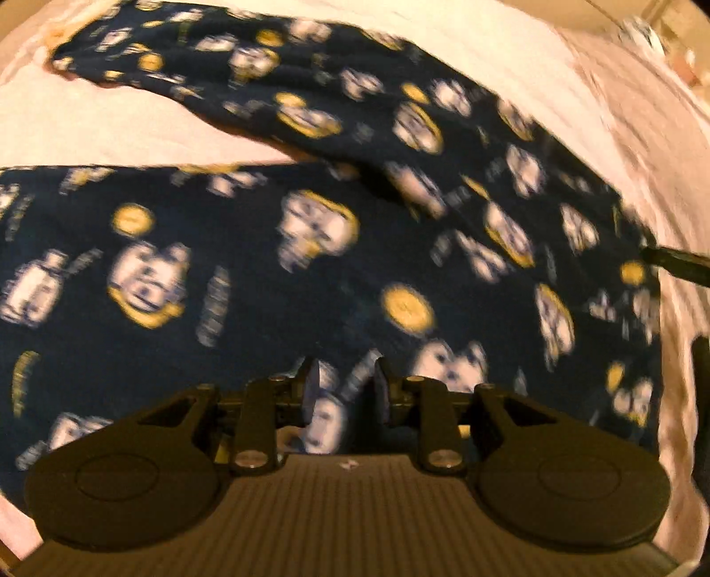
Input: Which sits in front relative to the camera, the point at x=531, y=128 or the point at x=525, y=186?
Output: the point at x=525, y=186
Input: Compute the norm of the vector from the point at x=353, y=268 to the point at x=335, y=286.
Output: 0.018 meters
Input: Work out how far the point at x=335, y=286 is from the camera's viewpoint.
Output: 0.201 meters
Input: What's the z-distance of the point at x=353, y=268 from the camera?
Output: 0.208 meters
Input: Please determine whether the point at x=619, y=165 is closer to the camera than the point at x=391, y=104. Reply YES or NO.
Output: NO
Input: Measure the point at x=391, y=104 to the point at x=619, y=165, straight line.
Output: 0.388 meters
Input: Depth reading at the point at x=469, y=126?
Output: 0.300 meters
